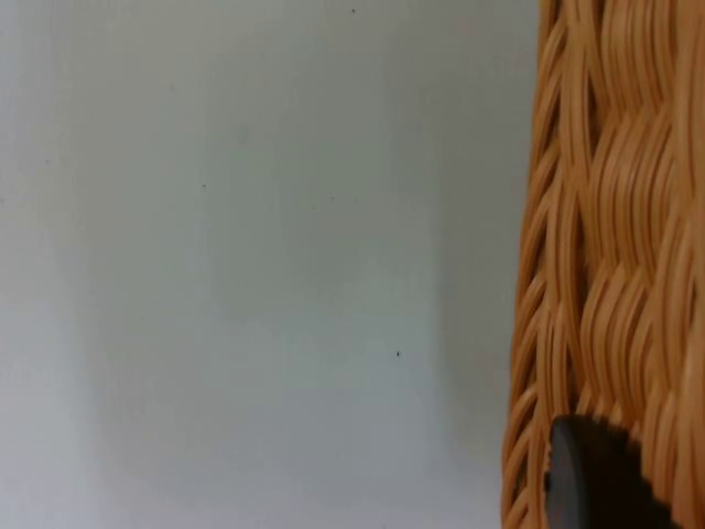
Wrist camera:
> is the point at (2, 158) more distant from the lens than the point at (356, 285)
no
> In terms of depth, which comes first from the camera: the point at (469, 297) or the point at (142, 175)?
the point at (142, 175)
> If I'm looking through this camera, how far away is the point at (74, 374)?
0.220 meters
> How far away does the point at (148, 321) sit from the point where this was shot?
0.229 meters
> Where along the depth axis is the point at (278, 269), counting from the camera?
0.247 meters
